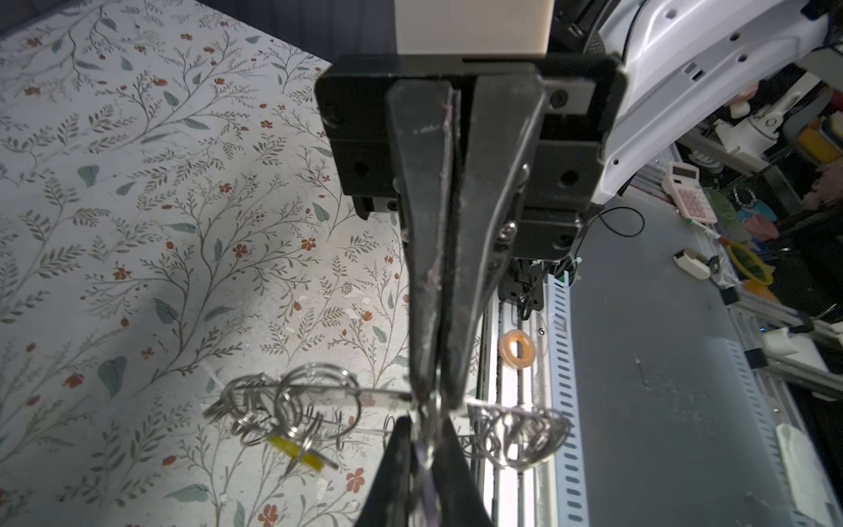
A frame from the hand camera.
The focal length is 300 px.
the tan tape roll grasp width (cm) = 5.1
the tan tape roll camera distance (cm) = 39.9
